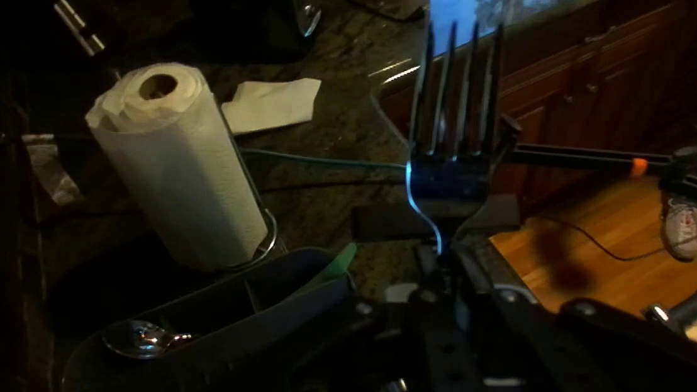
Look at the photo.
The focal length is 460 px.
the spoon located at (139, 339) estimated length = 75 millimeters
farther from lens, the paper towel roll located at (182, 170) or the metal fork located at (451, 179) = the paper towel roll
